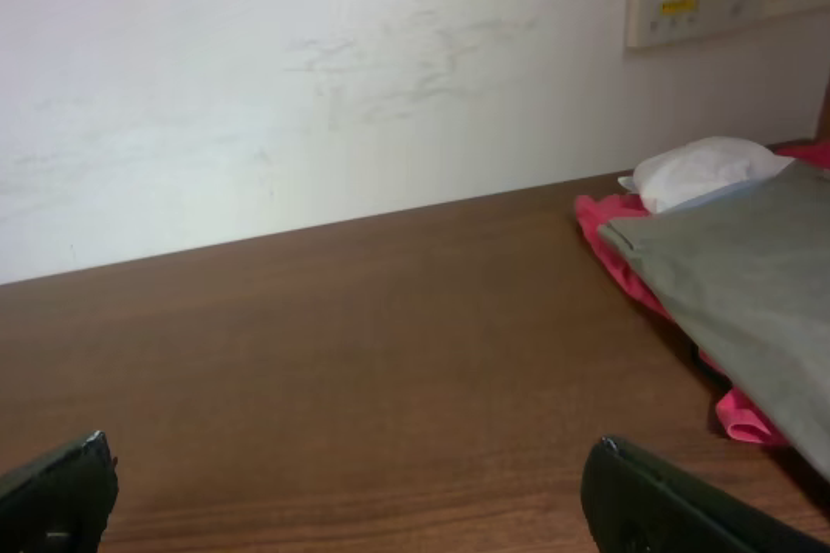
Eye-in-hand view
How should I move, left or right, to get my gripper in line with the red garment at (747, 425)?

Right

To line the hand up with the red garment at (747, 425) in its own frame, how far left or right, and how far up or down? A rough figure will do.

Right by 215 millimetres, down by 115 millimetres

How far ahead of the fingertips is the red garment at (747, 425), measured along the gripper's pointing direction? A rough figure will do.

141 millimetres

